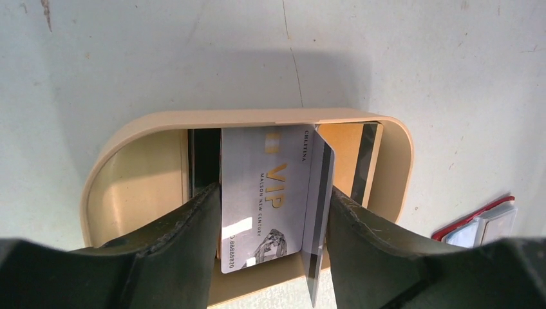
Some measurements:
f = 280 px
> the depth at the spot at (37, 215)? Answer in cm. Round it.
14
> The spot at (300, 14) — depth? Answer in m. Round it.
0.17
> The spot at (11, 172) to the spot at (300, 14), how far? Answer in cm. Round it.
17
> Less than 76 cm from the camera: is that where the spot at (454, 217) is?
Yes
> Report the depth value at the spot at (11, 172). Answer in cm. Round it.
13
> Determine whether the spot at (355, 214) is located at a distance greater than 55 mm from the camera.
Yes
